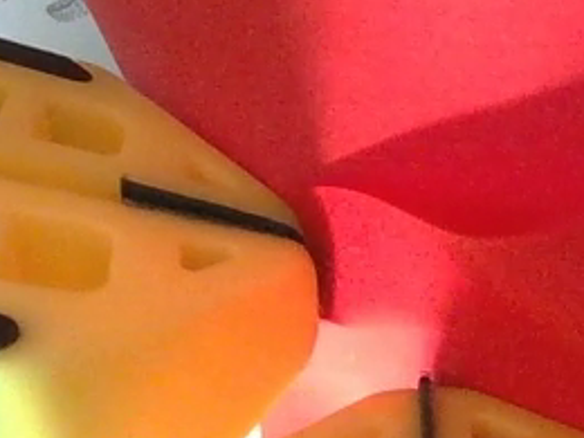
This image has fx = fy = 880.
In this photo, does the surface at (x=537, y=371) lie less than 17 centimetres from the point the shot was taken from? yes
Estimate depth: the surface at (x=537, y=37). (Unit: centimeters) 6.6 centimetres
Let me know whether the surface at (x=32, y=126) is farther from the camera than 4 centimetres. yes
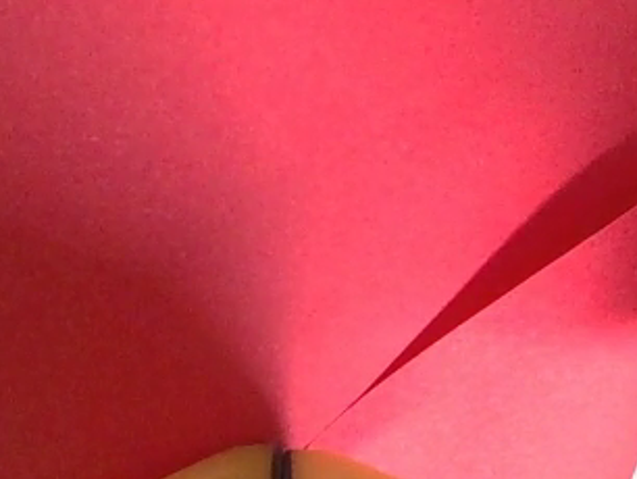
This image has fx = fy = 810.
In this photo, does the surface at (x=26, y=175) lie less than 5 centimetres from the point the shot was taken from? no
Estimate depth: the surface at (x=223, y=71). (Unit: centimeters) 7.3 centimetres
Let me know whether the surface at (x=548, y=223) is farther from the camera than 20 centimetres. no
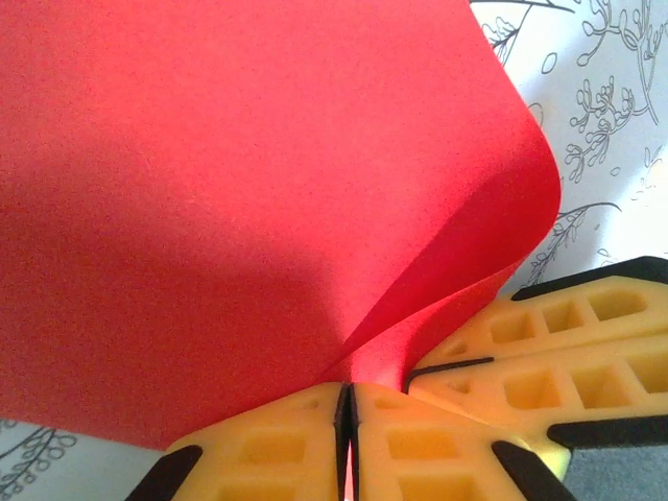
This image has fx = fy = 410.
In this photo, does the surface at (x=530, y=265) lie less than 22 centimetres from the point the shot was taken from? yes
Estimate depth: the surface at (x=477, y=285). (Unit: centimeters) 10.9 centimetres
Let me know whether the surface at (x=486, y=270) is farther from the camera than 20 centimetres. no
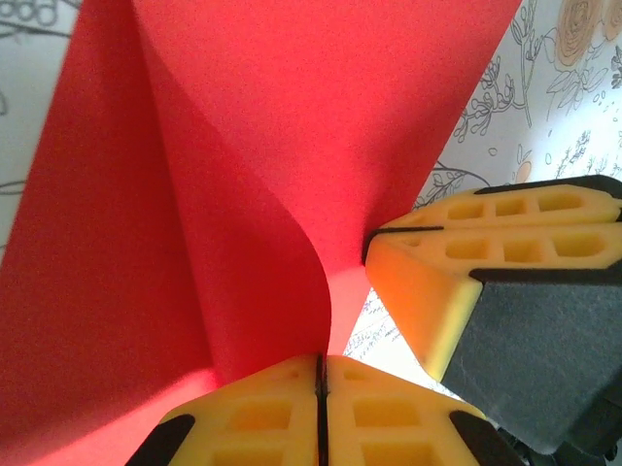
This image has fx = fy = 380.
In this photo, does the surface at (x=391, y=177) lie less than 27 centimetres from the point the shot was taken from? yes
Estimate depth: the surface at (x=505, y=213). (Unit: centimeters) 11.1 centimetres
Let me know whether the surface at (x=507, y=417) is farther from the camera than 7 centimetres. yes
